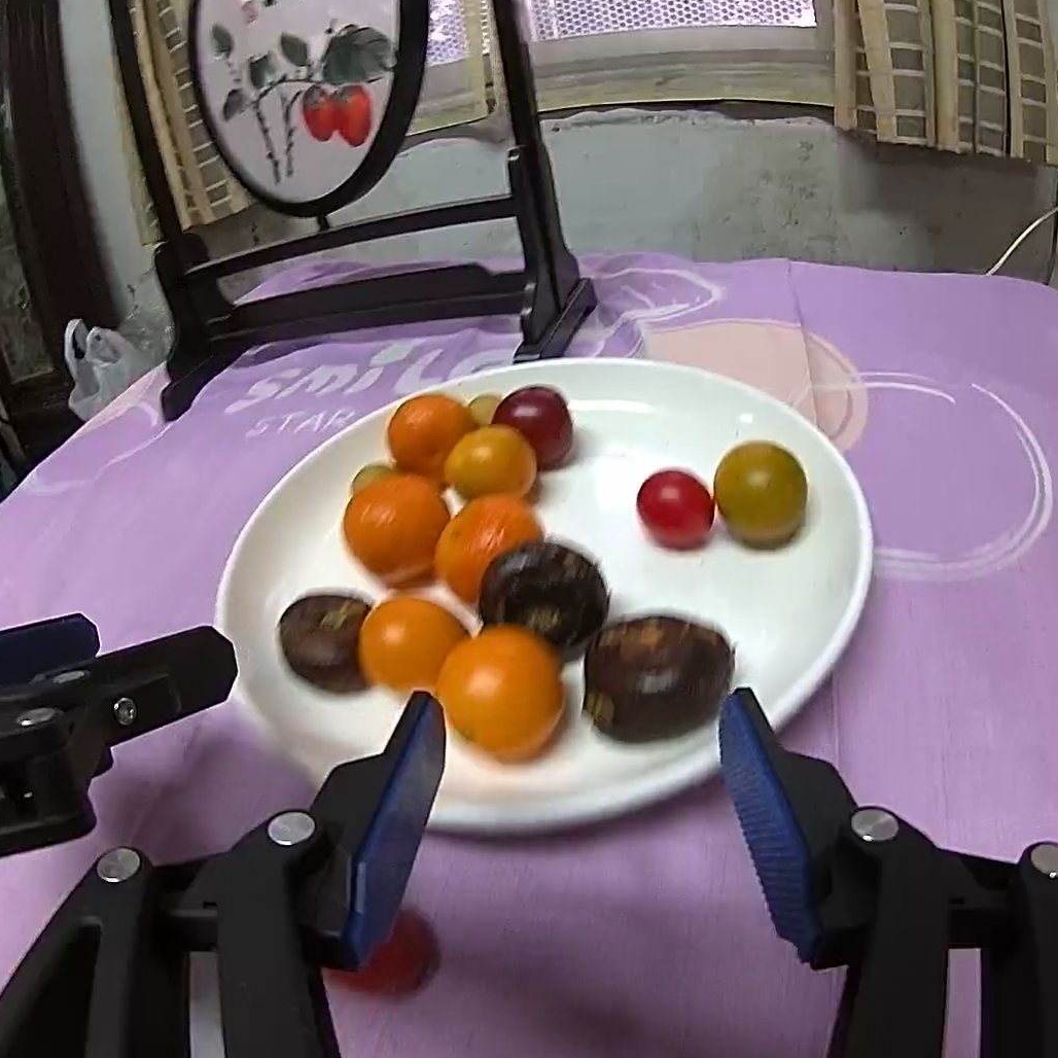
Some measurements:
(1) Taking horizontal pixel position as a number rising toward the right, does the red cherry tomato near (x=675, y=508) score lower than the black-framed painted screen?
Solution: no
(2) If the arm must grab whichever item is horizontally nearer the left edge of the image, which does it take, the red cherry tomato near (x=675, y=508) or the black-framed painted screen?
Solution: the black-framed painted screen
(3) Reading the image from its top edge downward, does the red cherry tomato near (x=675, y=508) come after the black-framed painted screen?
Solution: yes
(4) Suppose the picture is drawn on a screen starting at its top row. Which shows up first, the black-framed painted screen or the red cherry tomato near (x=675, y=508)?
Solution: the black-framed painted screen
